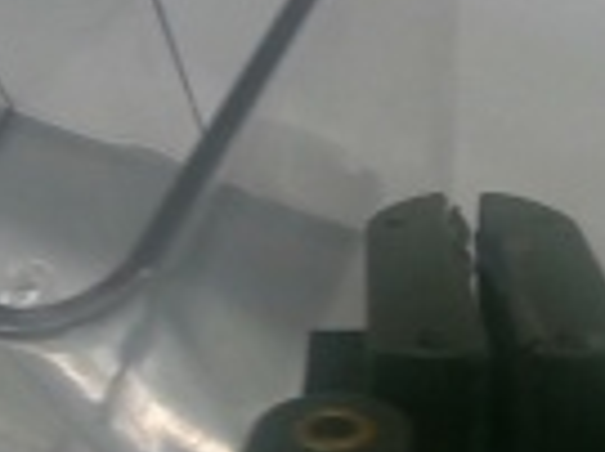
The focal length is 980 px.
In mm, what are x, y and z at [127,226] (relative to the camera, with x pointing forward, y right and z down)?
(166, -29, 0)

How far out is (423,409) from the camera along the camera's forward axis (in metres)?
0.079

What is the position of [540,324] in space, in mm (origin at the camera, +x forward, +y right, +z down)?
(81, 20, 8)

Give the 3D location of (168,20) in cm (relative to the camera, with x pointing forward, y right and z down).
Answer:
(19.1, -2.5, -3.9)

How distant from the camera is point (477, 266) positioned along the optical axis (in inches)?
3.80

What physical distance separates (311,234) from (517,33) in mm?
56

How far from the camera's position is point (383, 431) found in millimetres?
73

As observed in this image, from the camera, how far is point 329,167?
16.8 cm

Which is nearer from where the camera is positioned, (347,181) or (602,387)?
(602,387)

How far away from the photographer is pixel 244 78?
177 mm

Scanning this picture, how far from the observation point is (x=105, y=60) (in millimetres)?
187

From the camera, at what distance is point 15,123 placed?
0.594 ft

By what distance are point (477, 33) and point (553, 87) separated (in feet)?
0.060

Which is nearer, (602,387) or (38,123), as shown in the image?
(602,387)

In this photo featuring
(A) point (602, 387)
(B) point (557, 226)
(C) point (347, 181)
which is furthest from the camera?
(C) point (347, 181)

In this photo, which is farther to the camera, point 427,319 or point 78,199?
point 78,199

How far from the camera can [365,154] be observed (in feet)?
0.553

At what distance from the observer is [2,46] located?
0.192m

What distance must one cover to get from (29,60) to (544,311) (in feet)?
0.439

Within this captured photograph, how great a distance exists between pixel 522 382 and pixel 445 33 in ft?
0.374

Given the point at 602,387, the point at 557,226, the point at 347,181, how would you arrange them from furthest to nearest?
the point at 347,181 > the point at 557,226 > the point at 602,387

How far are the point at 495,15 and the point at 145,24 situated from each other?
0.216ft
